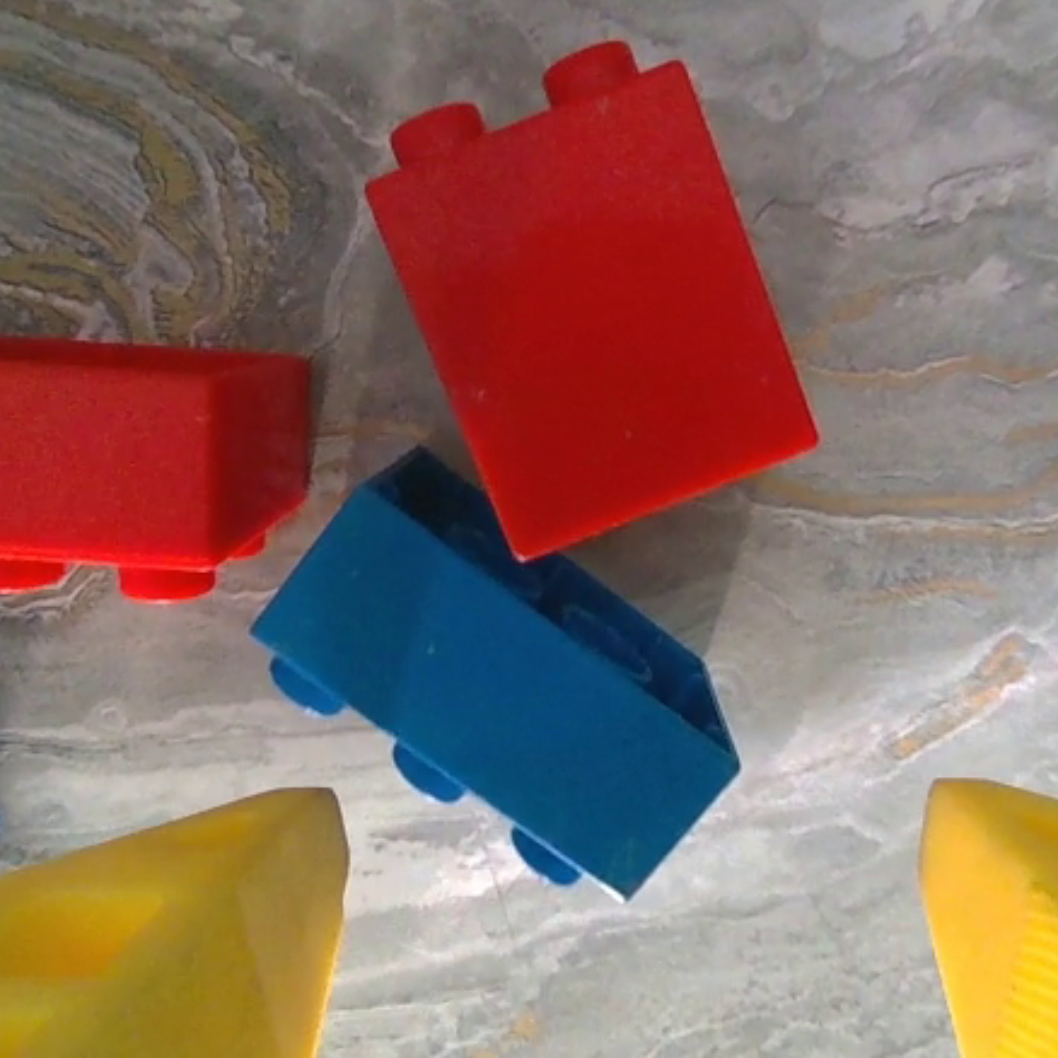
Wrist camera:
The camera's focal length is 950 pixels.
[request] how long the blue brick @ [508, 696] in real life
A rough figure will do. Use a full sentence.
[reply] At full length, the blue brick @ [508, 696] measures close to 2 inches.
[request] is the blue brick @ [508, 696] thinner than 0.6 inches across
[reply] no
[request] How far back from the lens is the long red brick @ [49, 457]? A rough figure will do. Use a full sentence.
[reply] From where the picture was taken, the long red brick @ [49, 457] is about 3 inches away.
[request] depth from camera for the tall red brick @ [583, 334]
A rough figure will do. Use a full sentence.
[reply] From where the picture was taken, the tall red brick @ [583, 334] is about 3 inches away.
